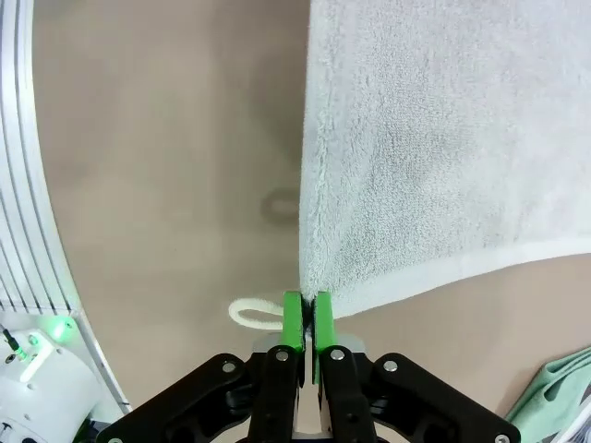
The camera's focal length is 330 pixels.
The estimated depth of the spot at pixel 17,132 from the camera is 275 mm.
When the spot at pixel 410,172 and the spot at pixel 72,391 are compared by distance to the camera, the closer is the spot at pixel 410,172.
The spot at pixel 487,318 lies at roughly 245 mm from the camera.
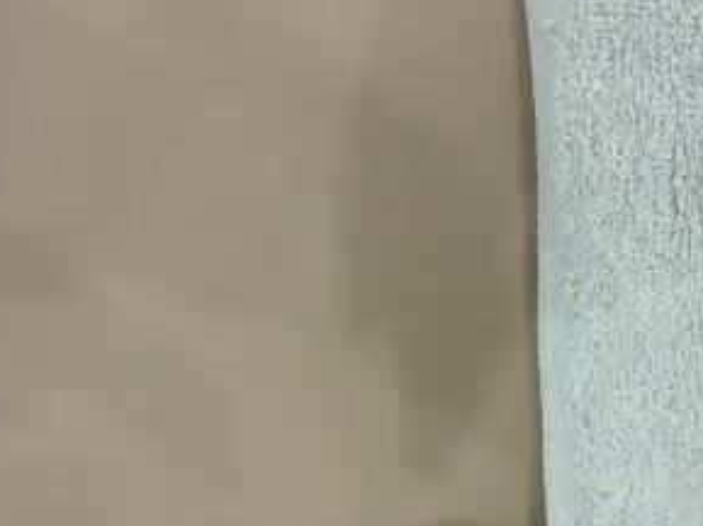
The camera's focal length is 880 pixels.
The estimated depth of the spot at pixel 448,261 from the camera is 163 mm.
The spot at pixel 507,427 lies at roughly 168 mm from the camera.
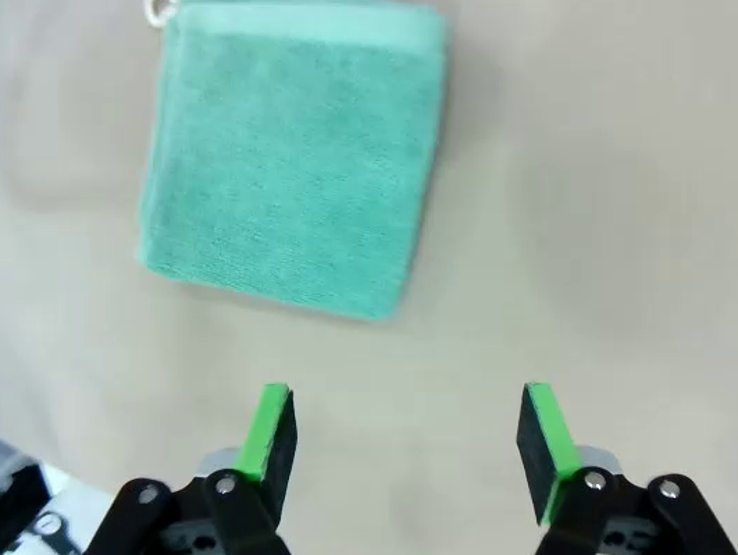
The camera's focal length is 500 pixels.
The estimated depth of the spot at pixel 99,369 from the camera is 391 mm.
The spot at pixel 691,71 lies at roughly 226 mm from the camera.
